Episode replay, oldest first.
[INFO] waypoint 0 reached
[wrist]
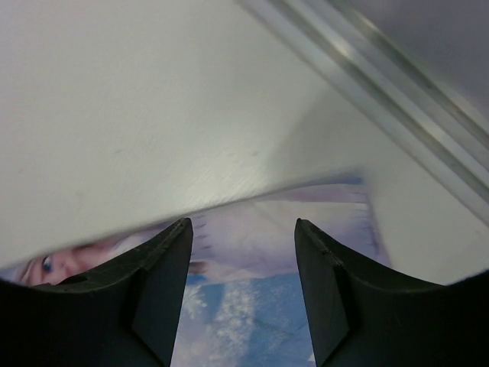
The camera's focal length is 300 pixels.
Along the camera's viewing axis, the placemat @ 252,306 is 11.6 inches out.
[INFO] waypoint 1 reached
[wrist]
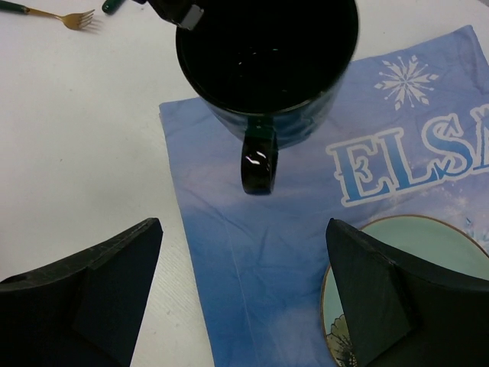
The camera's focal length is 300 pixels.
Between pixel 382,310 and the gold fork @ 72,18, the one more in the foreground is pixel 382,310.
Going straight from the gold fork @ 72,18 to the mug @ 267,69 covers 13.4 inches.
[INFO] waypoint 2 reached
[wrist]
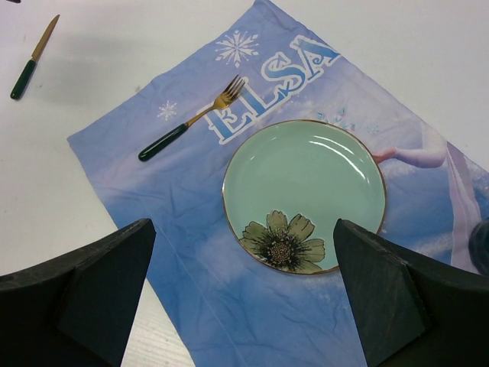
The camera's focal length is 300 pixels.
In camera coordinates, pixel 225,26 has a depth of 19.8 inches.
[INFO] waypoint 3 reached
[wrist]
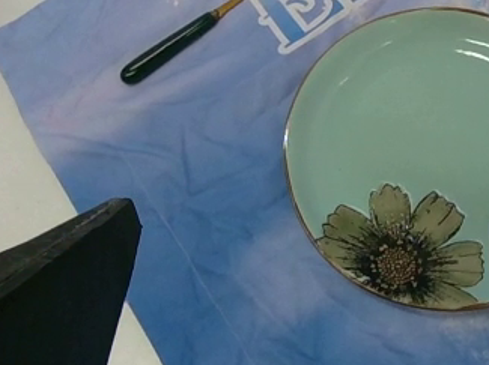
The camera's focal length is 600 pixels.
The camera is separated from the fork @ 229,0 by 17.5 inches.
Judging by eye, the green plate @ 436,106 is 15.0 inches from the camera.
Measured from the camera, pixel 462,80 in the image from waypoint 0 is 8.9 inches away.
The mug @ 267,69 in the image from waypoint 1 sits 8.2 inches from the camera.
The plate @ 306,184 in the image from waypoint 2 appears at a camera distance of 15.2 inches.
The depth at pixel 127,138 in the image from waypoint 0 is 11.2 inches.
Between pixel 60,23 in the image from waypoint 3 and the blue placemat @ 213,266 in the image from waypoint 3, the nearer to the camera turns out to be the blue placemat @ 213,266 in the image from waypoint 3.
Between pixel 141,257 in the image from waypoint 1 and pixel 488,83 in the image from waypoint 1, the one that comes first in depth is pixel 141,257 in the image from waypoint 1.
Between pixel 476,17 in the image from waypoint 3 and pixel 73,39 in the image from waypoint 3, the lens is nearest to pixel 476,17 in the image from waypoint 3.
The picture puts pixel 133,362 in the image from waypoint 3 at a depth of 15.6 inches.
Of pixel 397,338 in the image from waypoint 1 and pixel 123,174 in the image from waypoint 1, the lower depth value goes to pixel 397,338 in the image from waypoint 1.
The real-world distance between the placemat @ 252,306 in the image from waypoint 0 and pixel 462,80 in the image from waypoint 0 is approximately 10.3 inches.
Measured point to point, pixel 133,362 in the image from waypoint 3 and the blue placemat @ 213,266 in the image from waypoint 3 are 3.1 inches apart.
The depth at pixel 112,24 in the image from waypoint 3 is 18.5 inches.
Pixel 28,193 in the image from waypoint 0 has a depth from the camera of 12.5 inches.
